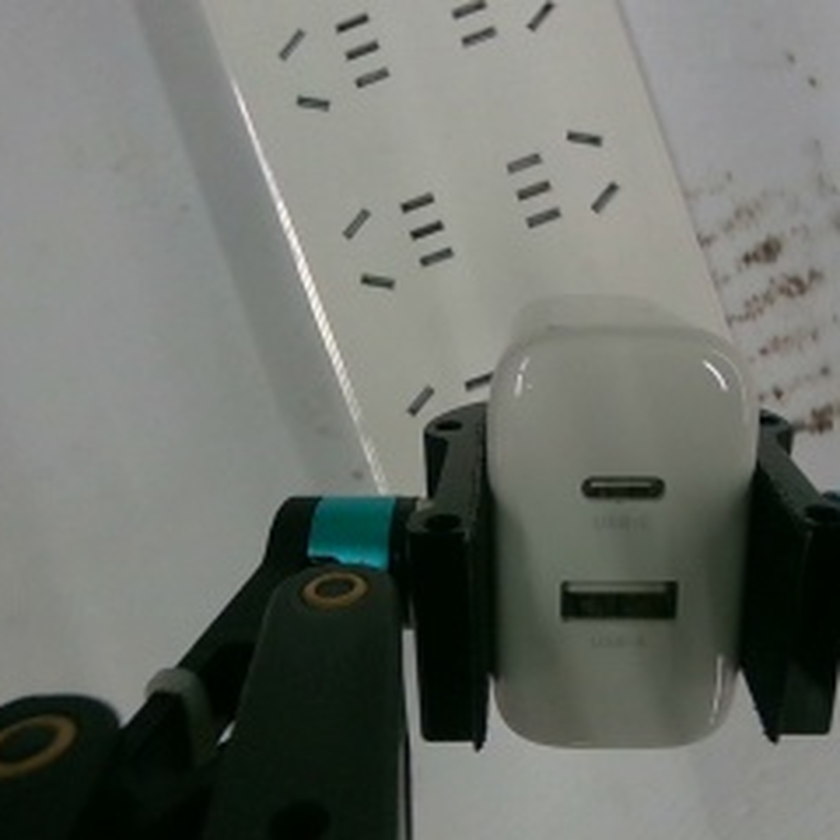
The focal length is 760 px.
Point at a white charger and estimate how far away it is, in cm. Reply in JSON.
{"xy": [621, 540], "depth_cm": 8.9}
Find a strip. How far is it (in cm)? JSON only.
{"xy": [463, 194], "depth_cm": 16.9}
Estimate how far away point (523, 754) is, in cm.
20.5
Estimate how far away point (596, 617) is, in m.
0.09
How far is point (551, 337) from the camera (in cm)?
8.5
